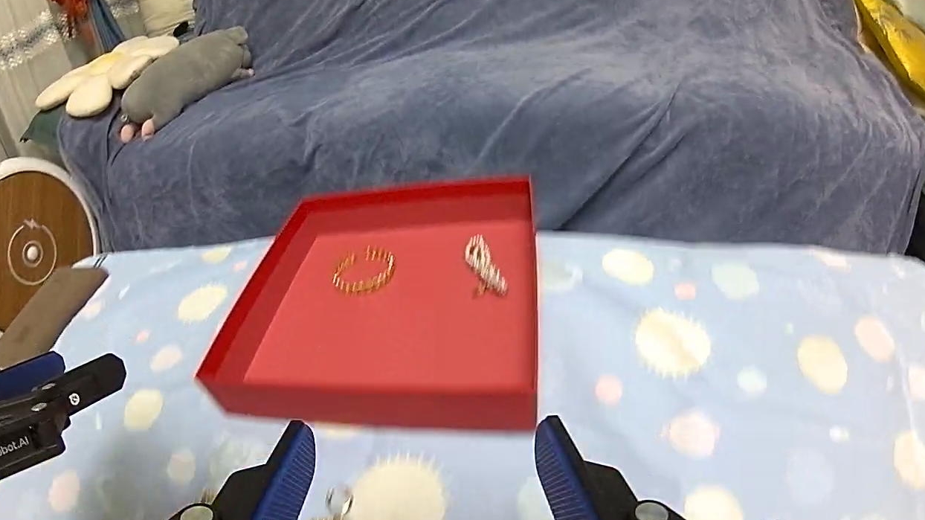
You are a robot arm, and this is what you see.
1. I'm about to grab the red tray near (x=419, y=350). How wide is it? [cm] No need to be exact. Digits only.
25
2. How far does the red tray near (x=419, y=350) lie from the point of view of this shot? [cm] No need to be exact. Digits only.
35
